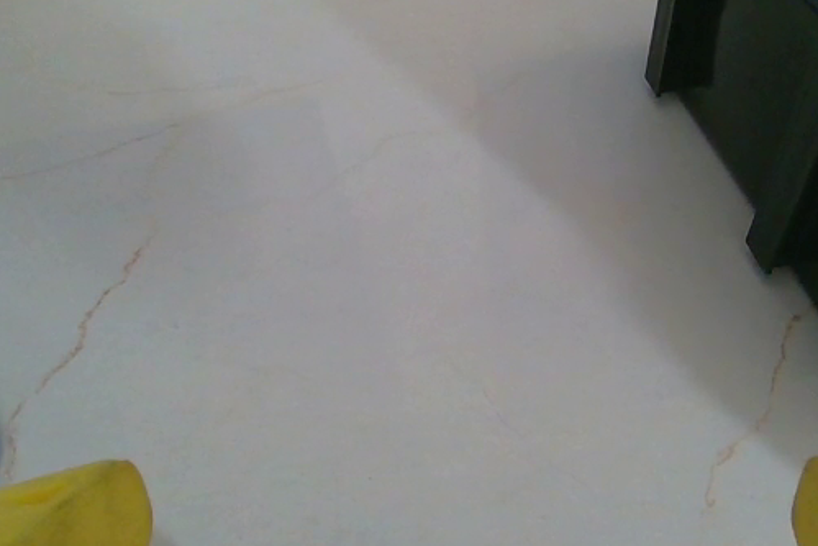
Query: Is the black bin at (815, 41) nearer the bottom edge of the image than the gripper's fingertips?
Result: No
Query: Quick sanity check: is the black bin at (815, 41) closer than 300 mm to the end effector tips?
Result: Yes
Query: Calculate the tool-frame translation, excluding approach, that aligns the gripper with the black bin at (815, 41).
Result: 83 mm right, then 51 mm up
